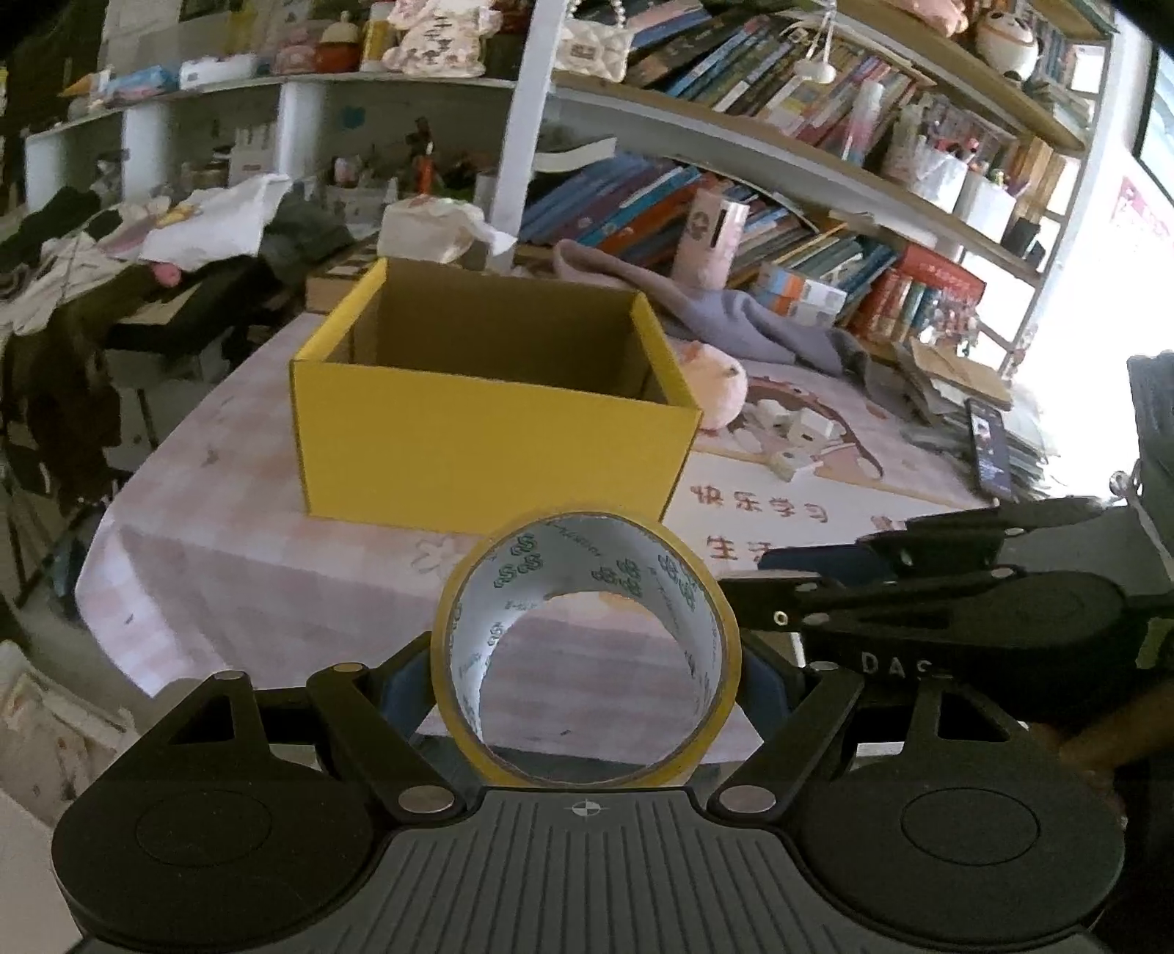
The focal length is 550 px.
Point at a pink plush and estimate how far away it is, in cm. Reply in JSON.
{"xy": [715, 379], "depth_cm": 50.0}
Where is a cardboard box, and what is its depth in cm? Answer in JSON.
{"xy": [458, 402], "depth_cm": 29.4}
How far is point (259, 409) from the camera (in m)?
0.414
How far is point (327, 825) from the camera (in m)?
0.051
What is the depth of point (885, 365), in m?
0.853
